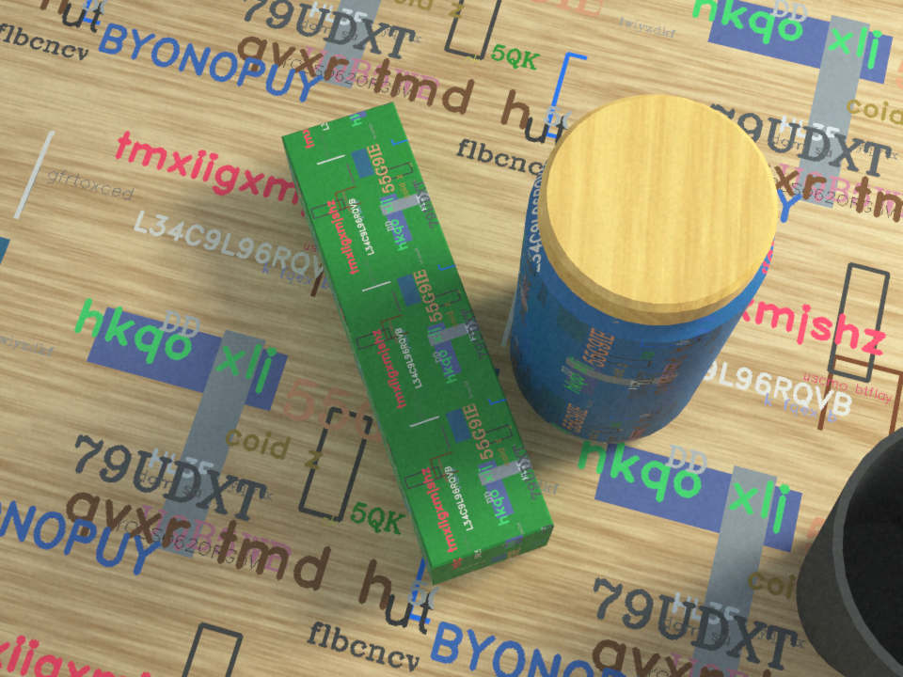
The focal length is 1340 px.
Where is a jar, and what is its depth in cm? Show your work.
Pixel: (637, 263)
Opposite edges: (528, 206), (735, 327)
Span in the image = sqrt((735 - 528)^2 + (327 - 206)^2) = 240 px
Physical span: about 7.3 cm
Distance from the camera = focal length * physical span / span in the image = 1340 * 7.3 / 240 = 40.8 cm
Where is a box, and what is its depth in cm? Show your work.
Pixel: (417, 345)
Opposite edges: (341, 117), (495, 562)
Span in the image = sqrt((495 - 341)^2 + (562 - 117)^2) = 471 px
Physical span: about 18.0 cm
Distance from the camera = focal length * physical span / span in the image = 1340 * 18.0 / 471 = 51.2 cm
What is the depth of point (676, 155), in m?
0.395
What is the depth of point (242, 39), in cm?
57.8
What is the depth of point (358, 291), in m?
0.497
